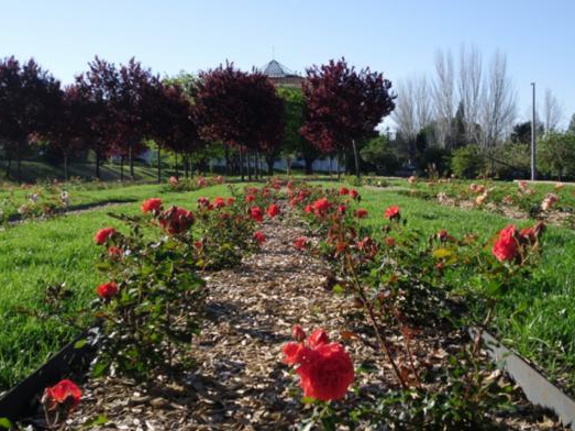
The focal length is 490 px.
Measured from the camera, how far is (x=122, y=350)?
209cm

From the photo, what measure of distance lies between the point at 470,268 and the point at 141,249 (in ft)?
7.66

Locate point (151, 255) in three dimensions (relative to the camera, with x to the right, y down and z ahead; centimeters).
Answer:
(-65, 19, 240)

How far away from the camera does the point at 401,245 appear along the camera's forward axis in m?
3.37

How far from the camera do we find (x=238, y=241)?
481 cm

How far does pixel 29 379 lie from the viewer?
2.05 m

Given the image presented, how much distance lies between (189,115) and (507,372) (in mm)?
26183

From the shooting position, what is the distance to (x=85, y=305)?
3.04 metres

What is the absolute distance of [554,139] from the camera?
26571 millimetres

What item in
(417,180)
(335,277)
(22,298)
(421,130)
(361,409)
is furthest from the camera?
(421,130)

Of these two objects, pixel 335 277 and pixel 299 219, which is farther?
pixel 299 219

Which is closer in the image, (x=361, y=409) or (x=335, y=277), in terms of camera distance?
(x=361, y=409)

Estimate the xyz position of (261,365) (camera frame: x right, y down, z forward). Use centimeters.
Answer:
(-13, 75, 247)

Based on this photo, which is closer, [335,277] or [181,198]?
[335,277]

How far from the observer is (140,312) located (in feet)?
7.23

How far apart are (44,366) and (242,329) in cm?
113

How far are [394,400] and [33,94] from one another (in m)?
28.3

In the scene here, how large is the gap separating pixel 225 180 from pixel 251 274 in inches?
750

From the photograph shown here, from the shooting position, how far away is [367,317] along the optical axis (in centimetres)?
289

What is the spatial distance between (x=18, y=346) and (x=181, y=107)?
2553cm

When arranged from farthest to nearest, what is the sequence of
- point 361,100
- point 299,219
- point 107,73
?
point 107,73 → point 361,100 → point 299,219

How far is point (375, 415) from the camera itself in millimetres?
1404

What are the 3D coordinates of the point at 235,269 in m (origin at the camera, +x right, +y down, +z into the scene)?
(-0.47, 0.49, 4.50)
